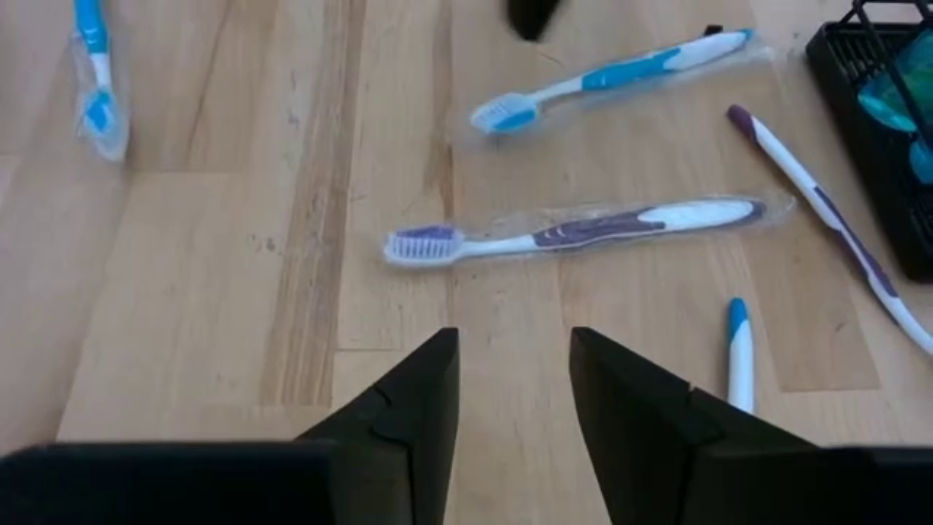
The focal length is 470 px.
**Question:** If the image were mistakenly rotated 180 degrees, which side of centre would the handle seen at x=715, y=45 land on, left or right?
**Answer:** Left.

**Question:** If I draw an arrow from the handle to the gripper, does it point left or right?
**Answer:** Left.

